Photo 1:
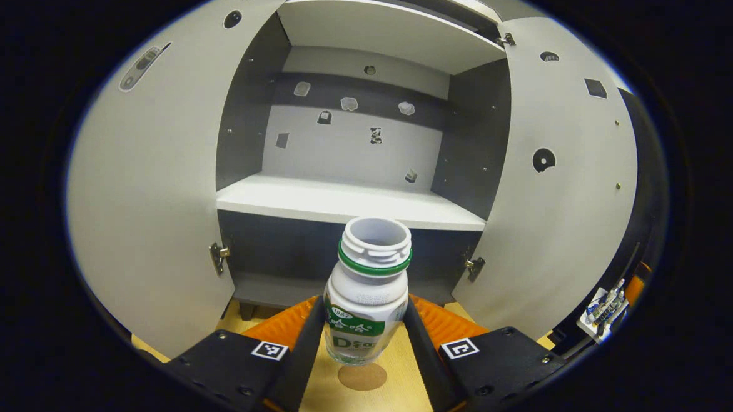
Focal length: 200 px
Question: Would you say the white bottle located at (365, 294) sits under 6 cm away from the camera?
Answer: No.

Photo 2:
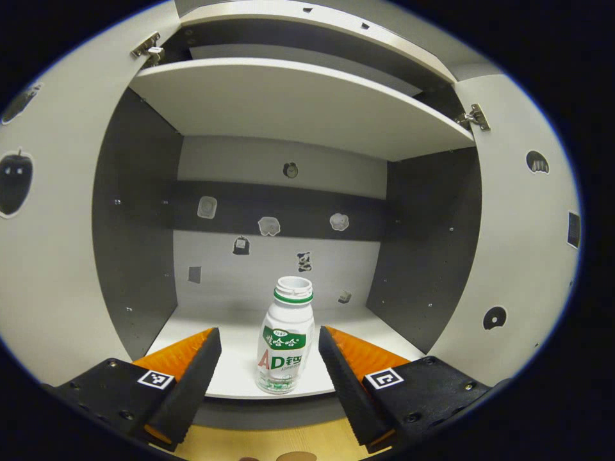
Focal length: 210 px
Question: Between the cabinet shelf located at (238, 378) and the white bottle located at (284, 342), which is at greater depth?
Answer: cabinet shelf

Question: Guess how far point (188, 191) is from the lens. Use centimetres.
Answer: 36.0

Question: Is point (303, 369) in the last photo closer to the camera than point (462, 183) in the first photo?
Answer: Yes.

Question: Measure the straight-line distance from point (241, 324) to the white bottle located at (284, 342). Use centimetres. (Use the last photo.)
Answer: 24.7

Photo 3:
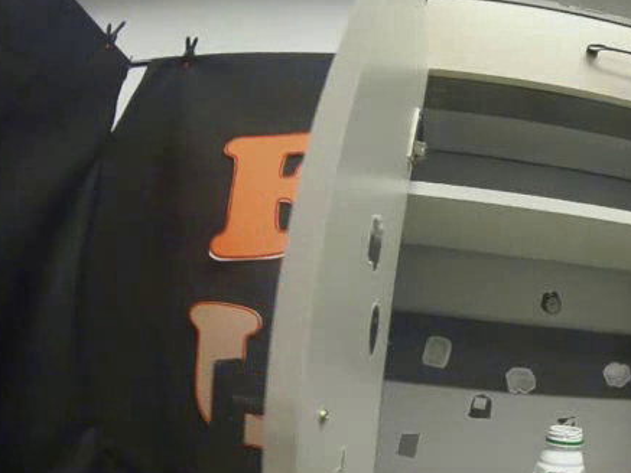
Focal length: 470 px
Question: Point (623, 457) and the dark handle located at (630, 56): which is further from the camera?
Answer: point (623, 457)

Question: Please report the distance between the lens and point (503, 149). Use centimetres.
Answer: 65.2

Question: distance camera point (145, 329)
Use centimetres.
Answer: 90.6

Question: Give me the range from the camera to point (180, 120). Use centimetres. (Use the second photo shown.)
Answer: 26.0

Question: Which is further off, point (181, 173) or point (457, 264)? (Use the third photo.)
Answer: point (181, 173)

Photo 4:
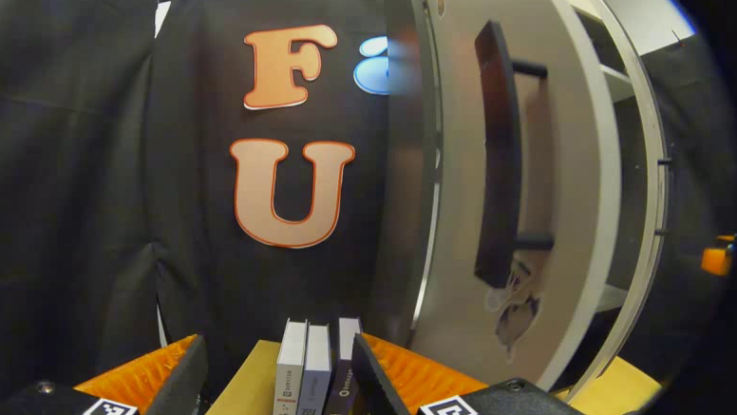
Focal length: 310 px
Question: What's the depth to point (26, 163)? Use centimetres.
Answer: 25.8

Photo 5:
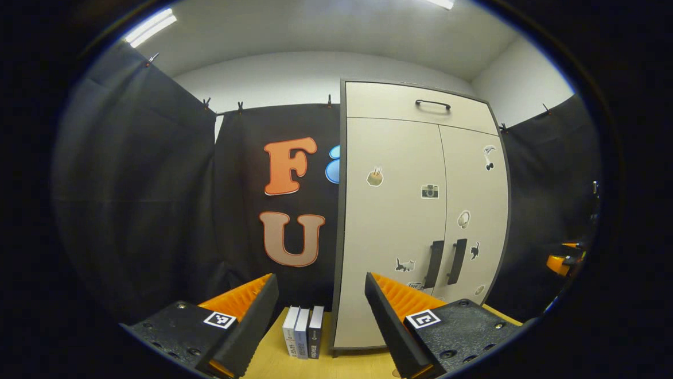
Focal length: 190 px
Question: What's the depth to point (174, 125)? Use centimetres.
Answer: 52.2

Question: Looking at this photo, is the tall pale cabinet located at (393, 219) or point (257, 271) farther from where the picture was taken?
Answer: point (257, 271)

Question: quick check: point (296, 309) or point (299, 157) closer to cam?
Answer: point (296, 309)

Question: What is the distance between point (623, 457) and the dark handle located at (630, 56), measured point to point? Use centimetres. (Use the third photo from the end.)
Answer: 68.9

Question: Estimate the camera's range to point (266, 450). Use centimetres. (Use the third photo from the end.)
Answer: 16.6

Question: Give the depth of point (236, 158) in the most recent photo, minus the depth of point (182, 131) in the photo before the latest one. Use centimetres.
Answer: 20.8

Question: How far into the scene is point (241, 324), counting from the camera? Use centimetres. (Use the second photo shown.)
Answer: 36.8

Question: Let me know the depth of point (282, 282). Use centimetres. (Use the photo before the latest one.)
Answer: 75.1

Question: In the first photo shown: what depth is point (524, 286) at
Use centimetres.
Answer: 21.6

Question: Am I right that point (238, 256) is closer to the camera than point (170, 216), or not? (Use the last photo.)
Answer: No.

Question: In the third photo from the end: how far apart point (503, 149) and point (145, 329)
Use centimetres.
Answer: 77.7

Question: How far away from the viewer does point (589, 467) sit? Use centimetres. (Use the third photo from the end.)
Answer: 53.5

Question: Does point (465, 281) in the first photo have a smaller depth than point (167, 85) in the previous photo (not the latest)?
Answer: Yes.

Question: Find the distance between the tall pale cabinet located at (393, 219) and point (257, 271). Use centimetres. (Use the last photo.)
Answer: 78.7

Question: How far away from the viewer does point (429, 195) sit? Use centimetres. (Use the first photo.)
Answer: 50.7

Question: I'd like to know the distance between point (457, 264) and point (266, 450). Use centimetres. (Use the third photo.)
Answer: 57.0

